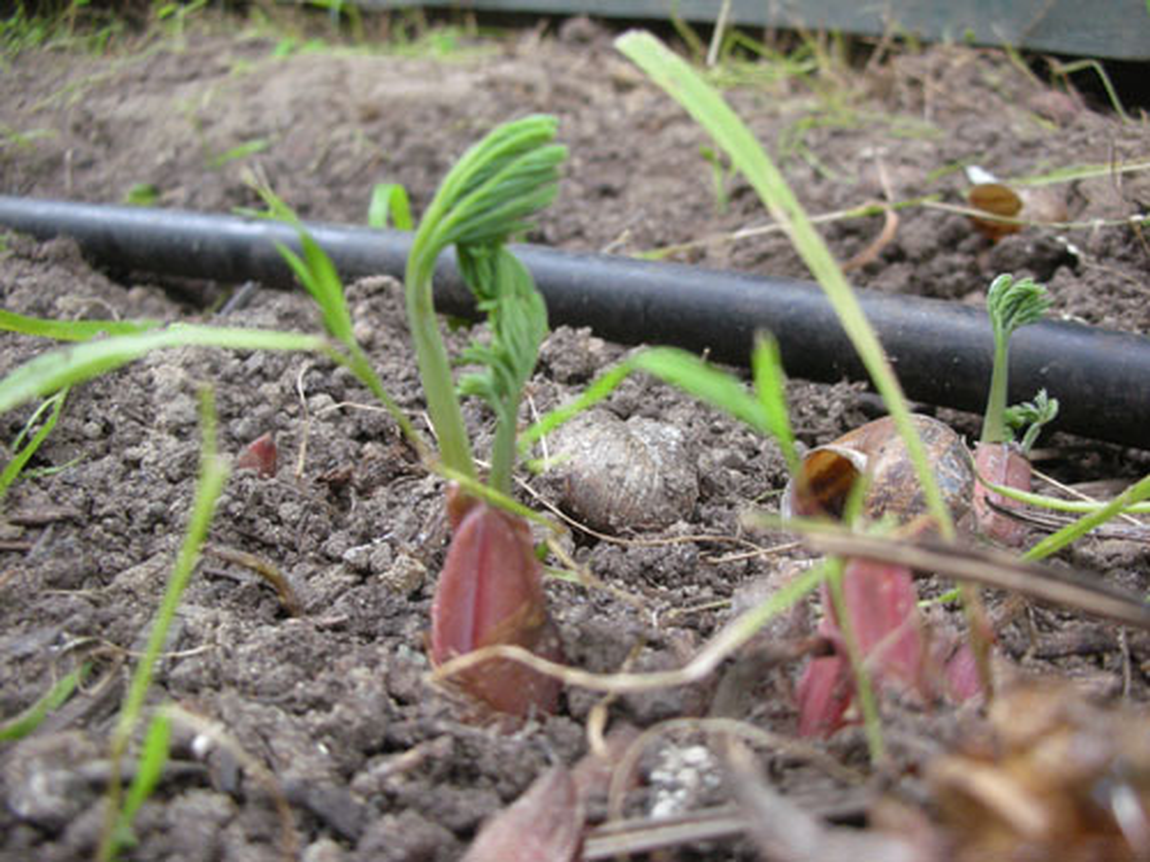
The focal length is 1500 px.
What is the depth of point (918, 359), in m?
0.35
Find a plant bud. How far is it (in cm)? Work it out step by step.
Pixel: (495, 607)
Edges: (472, 502), (516, 713)
Size in pixels = √((516 − 472)² + (713 − 502)²) = 216 px
Actual size ≈ 3.2 cm
Depth = focal length × actual size / size in pixels = 1500 × 3.2 / 216 = 22.2 cm
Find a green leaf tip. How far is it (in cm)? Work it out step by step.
Pixel: (493, 276)
Edges: (461, 470), (507, 125)
Size in pixels = √((507 − 461)² + (470 − 125)²) = 348 px
Actual size ≈ 4.8 cm
Depth = focal length × actual size / size in pixels = 1500 × 4.8 / 348 = 20.7 cm
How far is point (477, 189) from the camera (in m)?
0.20
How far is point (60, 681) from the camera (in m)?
0.23
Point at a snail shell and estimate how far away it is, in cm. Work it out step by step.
Pixel: (882, 472)
Edges: (787, 486), (969, 460)
Size in pixels = √((969 − 787)² + (486 − 460)²) = 184 px
Actual size ≈ 3.3 cm
Depth = focal length × actual size / size in pixels = 1500 × 3.3 / 184 = 26.9 cm
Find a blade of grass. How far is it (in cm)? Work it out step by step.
Pixel: (817, 265)
Edges: (633, 31), (992, 688)
Size in pixels = √((992 − 633)² + (688 − 31)²) = 749 px
Actual size ≈ 9.8 cm
Depth = focal length × actual size / size in pixels = 1500 × 9.8 / 749 = 19.6 cm
